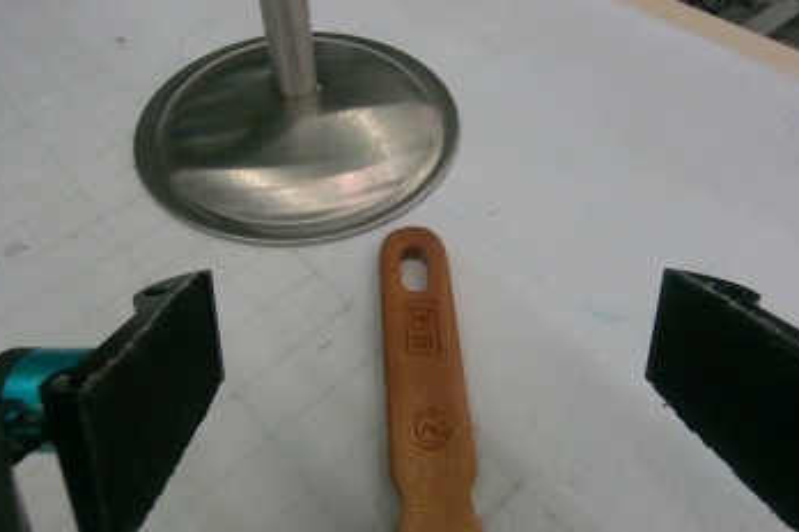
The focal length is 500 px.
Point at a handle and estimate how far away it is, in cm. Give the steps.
Position in the image: (430, 427)
Edge pixels: (387, 391), (465, 387)
Span in the image = √((465 - 387)² + (391 - 387)²) = 78 px
Actual span ≈ 2.4 cm
Depth = focal length · actual span / span in the image = 500 · 2.4 / 78 = 15.4 cm
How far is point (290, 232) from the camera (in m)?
0.188
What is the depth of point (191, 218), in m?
0.194
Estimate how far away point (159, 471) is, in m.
0.071
